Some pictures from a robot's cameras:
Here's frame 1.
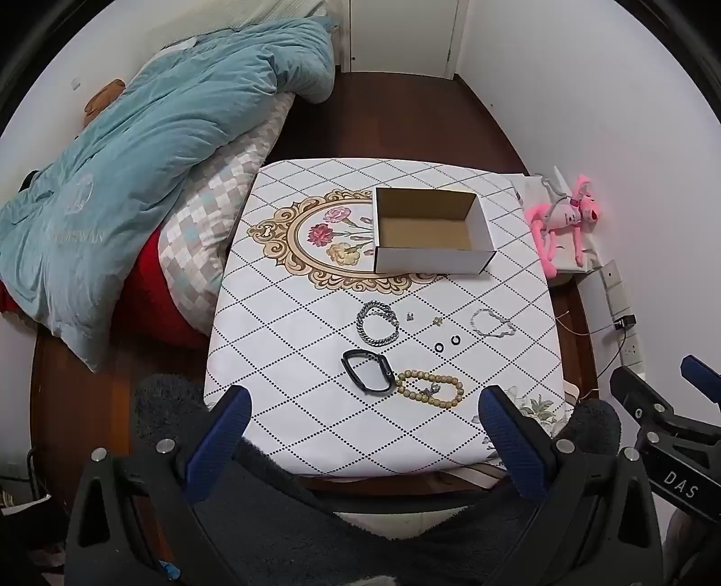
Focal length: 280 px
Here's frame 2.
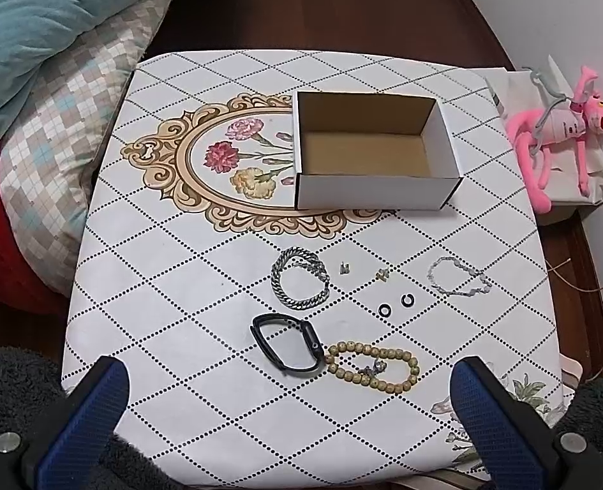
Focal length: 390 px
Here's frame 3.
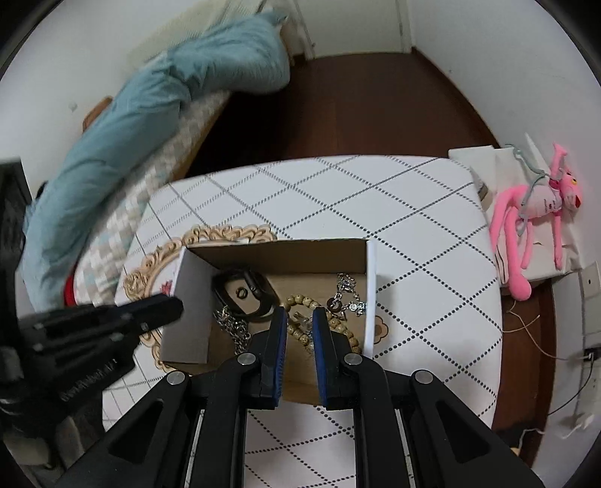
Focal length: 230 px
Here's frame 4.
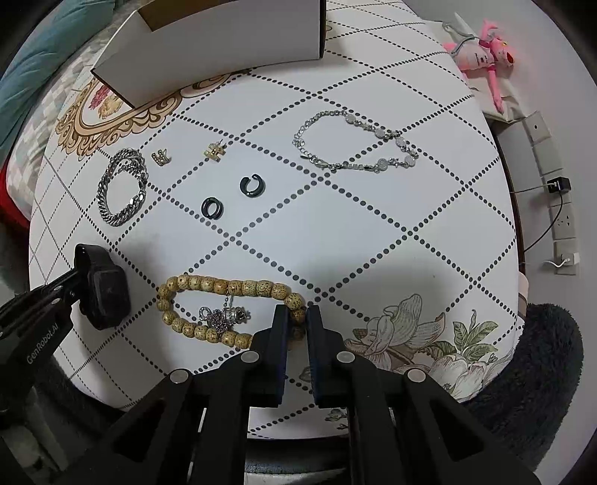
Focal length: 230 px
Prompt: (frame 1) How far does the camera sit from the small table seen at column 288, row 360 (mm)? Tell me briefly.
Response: I'd estimate 374 millimeters.

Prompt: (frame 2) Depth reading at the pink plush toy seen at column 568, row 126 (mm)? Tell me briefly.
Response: Maybe 779 millimeters.

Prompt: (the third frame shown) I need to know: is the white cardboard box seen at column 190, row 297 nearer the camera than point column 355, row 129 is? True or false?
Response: True.

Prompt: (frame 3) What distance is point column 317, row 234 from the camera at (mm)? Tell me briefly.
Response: It's roughly 262 millimeters from the lens.

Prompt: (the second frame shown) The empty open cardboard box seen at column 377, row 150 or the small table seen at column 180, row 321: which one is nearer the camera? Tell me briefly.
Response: The small table is closest.

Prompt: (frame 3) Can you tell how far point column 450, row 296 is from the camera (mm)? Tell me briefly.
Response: Point column 450, row 296 sits about 192 millimeters away.

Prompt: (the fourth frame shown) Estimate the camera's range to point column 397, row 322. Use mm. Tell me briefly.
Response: I'd estimate 126 millimeters.

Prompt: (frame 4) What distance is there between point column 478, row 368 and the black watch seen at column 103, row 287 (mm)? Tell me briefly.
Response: roughly 276 millimeters

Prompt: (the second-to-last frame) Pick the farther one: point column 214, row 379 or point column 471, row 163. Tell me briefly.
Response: Point column 471, row 163 sits farther back.

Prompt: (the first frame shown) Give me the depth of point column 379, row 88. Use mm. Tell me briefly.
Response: Maybe 1536 millimeters.

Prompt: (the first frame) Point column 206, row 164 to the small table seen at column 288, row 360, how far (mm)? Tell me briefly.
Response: Somewhere around 482 millimeters.

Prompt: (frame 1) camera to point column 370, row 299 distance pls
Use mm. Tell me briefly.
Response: 413 millimeters.

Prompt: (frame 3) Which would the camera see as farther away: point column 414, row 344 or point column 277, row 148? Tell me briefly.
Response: The farther one is point column 277, row 148.

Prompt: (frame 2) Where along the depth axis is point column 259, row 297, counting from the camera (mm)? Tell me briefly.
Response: Roughly 400 millimeters.

